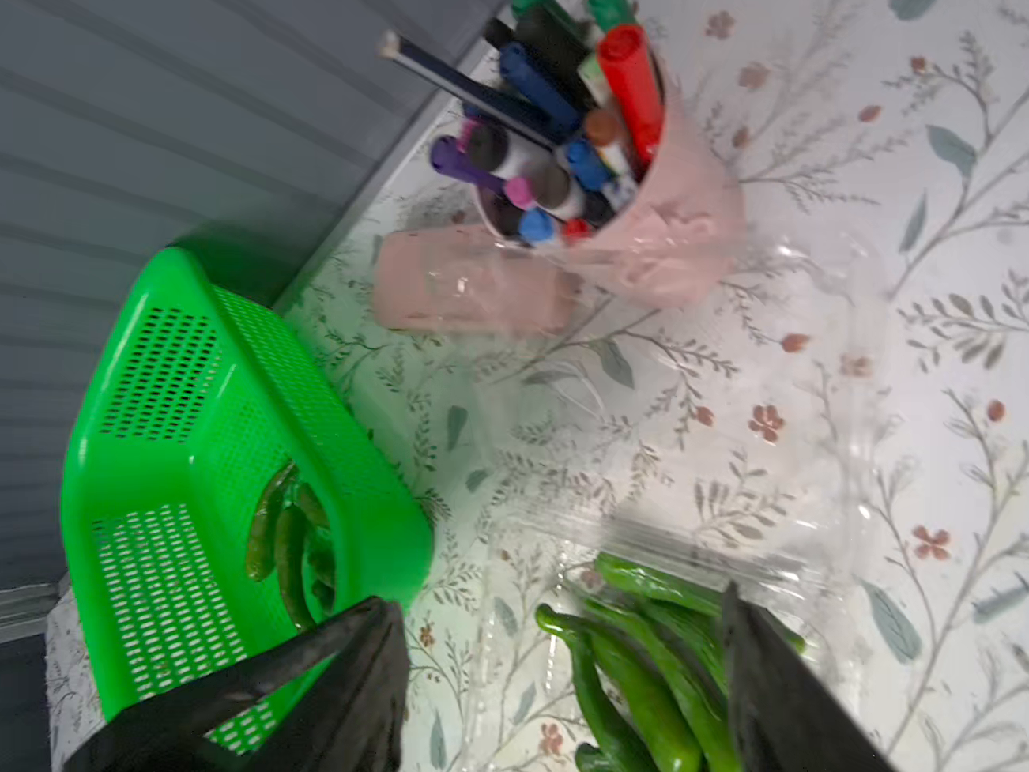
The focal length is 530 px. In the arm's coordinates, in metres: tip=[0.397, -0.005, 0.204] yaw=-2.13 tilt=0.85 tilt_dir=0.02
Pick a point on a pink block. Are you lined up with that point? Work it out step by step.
Pink block: pixel (478, 284)
Where the gripper would land if lowered vertically: (788, 525)
Error right in the picture: about -0.171 m
Error up in the picture: about 0.130 m
Picture right, in the arm's axes = (cos(yaw), sin(yaw)) = (cos(-2.13), sin(-2.13)) = (-0.531, -0.848)
Picture up, in the arm's axes = (-sin(yaw), cos(yaw)) = (0.848, -0.531)
Move = error right * picture right + error up * picture up = -0.171 * (-0.531, -0.848) + 0.130 * (0.848, -0.531) = (0.201, 0.076) m
Target = tip + move = (0.397, -0.005) + (0.201, 0.076) = (0.598, 0.071) m
Length of the move = sqrt(0.201^2 + 0.076^2) = 0.215 m
Lined up (within 0.02 m)? 0.215 >= 0.02, so no
